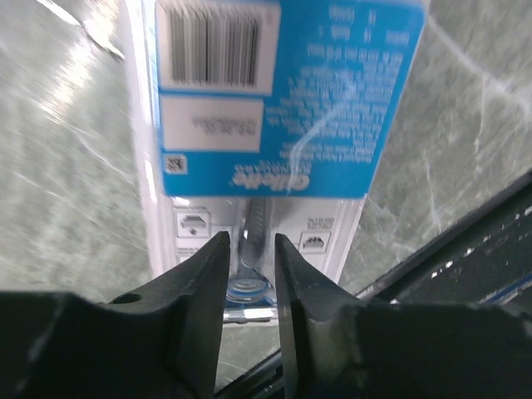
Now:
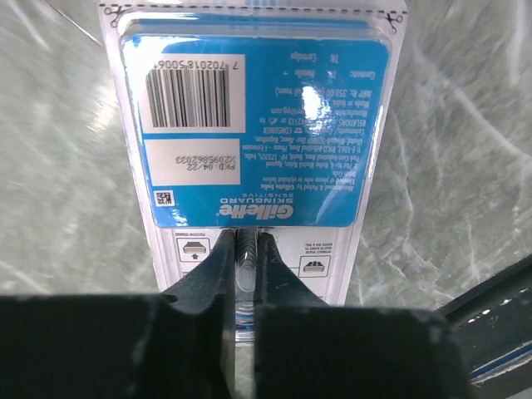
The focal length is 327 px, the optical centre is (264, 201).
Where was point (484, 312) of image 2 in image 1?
[447, 265]
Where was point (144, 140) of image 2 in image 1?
moved
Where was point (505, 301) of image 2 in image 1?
[468, 251]
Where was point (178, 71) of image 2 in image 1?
moved
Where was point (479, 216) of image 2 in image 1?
[437, 153]
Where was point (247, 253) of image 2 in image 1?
moved
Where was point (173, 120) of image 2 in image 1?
moved
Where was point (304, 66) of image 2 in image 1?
moved
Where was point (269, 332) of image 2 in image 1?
on the gripper
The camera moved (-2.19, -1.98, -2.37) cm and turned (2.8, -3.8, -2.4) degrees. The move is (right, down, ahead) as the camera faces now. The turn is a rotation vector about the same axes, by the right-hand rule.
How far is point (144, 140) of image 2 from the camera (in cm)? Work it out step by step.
In image 1: it moved, so can't triangulate
Depth ≈ 11.1 cm
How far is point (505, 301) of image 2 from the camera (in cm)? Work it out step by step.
In image 1: (468, 251)
Lens distortion: small
Without the rotation = (468, 251) rotated by (-2.8, 3.8, 2.4) degrees = (499, 280)
Disparity in y = 280 − 301 = -21 px
Pixels from centre = 280 − 201 = 79 px
Depth = (focal length × move down − pixels from centre × move ahead) / disparity = (327 × (-1.98) − 79 × (-2.37)) / (-21) = (-647.46 − (-187.23)) / (-21) = -460.23 / (-21) = 21.9 cm
